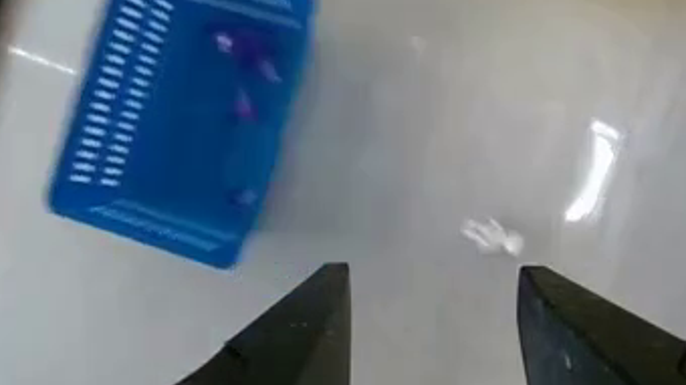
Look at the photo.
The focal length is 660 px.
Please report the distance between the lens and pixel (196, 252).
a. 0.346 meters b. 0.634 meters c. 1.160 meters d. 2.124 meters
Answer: a
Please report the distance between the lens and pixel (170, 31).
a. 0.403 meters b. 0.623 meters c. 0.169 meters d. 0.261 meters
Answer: a
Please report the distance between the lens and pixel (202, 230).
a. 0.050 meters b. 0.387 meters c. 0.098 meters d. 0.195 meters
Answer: b
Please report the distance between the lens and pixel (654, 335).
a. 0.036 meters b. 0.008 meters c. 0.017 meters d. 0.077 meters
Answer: d
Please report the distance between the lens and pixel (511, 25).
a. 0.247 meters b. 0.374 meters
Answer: b
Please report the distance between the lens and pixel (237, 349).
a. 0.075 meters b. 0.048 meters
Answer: a
